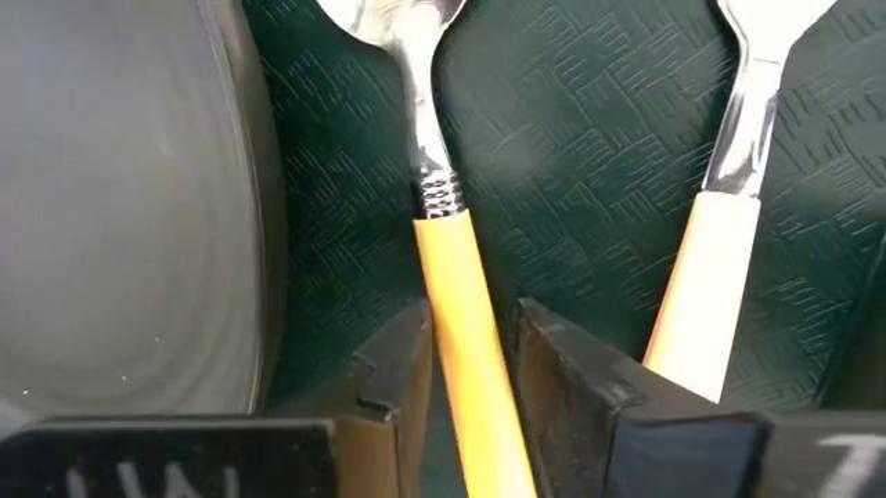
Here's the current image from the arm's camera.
(1) How far should the fingers shift up or down, in the wrist frame, to be in line with the spoon seen at (446, 263)?
Solution: The TCP, moving up or down in the tool frame to center on the spoon seen at (446, 263), needs to go 1.7 centimetres up.
(2) Which way is the spoon seen at (446, 263) from the fingertips, left or right, and how far?
Solution: Centering the tool tip on the spoon seen at (446, 263) calls for a sideways translation of 1.0 centimetres left.
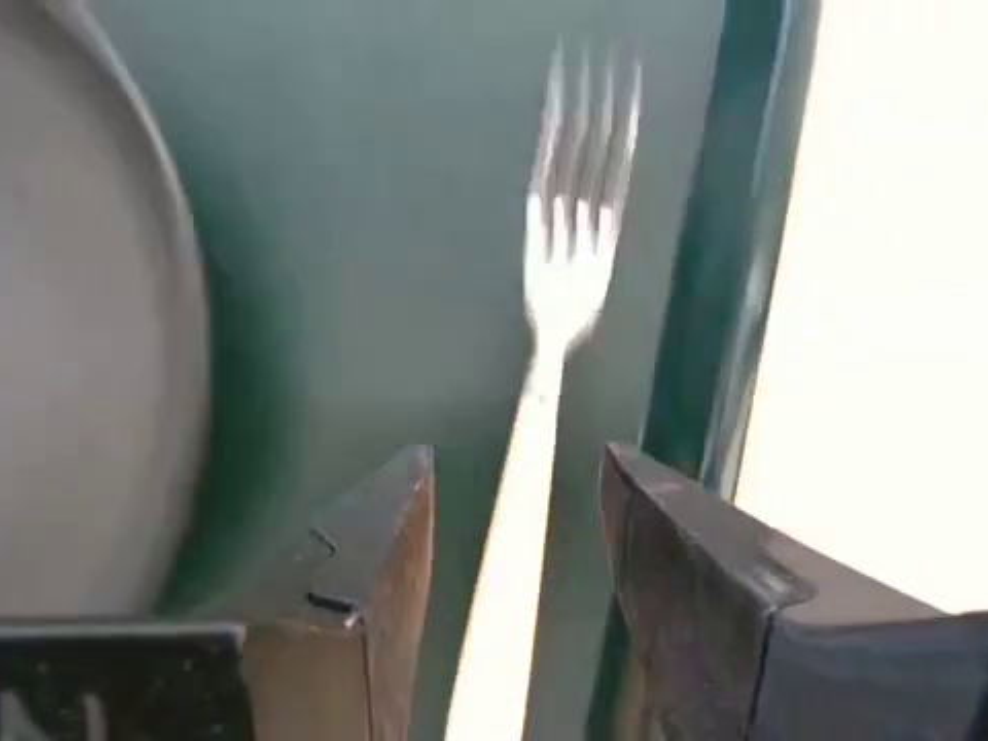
(3) How far should the fingers shift up or down, in the wrist frame, to be in line with the fork seen at (567, 227)?
Solution: The TCP, moving up or down in the tool frame to center on the fork seen at (567, 227), needs to go 3.1 centimetres up.
(4) Which way is the fork seen at (567, 227) from the fingertips, left or right, and how far?
Solution: Centering the tool tip on the fork seen at (567, 227) calls for a sideways translation of 1.3 centimetres right.
